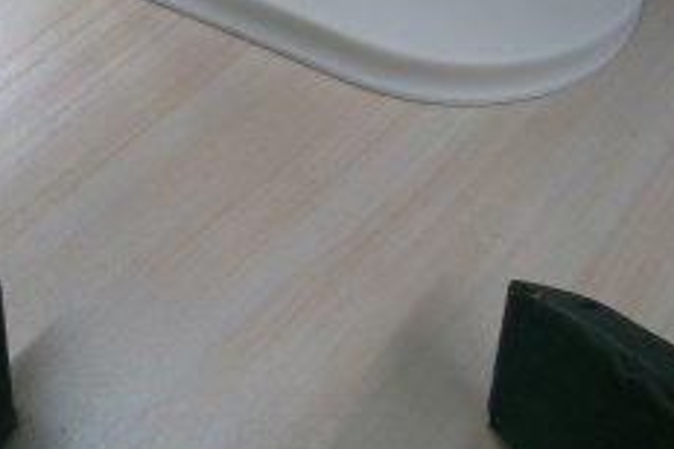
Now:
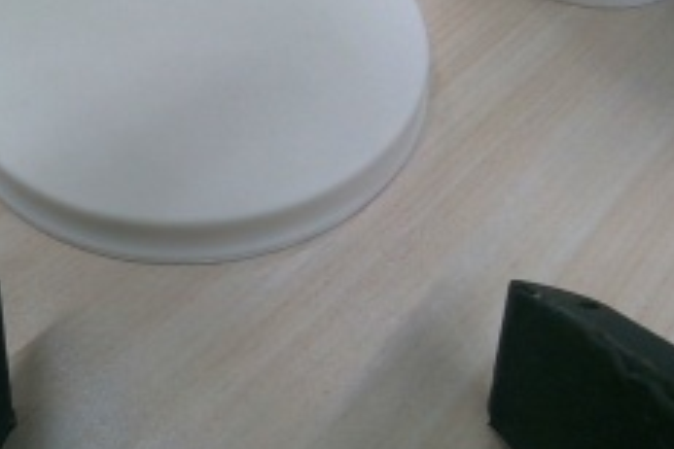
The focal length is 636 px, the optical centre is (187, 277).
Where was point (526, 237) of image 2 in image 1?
[636, 117]
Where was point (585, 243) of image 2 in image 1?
out of view
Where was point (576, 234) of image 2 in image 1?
out of view
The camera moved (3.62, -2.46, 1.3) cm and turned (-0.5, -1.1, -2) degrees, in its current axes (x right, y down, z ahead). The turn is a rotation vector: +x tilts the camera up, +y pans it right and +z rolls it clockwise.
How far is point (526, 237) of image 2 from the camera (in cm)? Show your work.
In image 1: (636, 117)
Lens distortion: small
Corrected for the turn = (636, 117) rotated by (0.5, 1.1, 2) degrees = (661, 125)
Parallax in x = 661 - 526 = 135 px
Pixels from centre = 661 - 187 = 474 px
Depth = (focal length · move right - pixels from centre · move ahead) / parallax = (636 · 3.62 - 474 · 1.3) / 135 = (2302.32 - 616.2) / 135 = 1686.12 / 135 = 12.5 cm
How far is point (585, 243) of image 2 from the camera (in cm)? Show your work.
In image 1: out of view, so can't triangulate
Depth ≈ 12.0 cm
